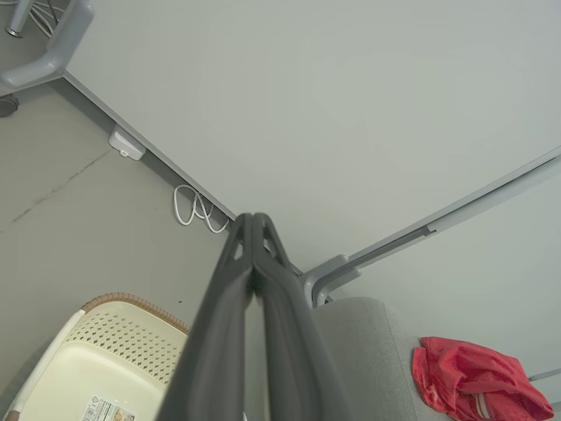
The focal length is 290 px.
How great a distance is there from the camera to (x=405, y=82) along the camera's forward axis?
2.076 feet

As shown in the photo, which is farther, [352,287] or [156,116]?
[352,287]

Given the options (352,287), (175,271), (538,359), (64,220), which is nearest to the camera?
(64,220)

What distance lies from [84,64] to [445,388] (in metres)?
1.008

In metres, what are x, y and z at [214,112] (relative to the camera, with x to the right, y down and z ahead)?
(-0.162, -0.241, 0.681)

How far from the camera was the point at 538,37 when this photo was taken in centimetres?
57.1

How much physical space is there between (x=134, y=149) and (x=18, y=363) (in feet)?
1.766

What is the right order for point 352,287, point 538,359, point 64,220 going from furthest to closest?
1. point 538,359
2. point 352,287
3. point 64,220

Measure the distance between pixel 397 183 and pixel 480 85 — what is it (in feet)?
0.927

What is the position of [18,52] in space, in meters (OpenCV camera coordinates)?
(-0.656, -0.396, 0.632)

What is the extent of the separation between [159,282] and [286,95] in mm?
516

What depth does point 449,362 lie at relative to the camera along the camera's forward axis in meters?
0.563

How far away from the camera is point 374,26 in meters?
0.570

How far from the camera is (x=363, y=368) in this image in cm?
57.6

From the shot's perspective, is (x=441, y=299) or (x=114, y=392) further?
(x=441, y=299)

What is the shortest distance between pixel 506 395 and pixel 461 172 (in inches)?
19.63

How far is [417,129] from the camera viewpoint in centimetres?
69.7

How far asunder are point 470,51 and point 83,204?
876 millimetres

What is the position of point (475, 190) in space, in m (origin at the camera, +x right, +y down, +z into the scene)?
(0.527, -0.054, 0.796)

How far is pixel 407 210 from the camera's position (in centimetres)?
84.1

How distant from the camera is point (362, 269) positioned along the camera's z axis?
99.6 cm

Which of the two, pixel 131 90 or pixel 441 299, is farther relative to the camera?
pixel 441 299

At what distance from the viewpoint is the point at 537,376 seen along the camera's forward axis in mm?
1304
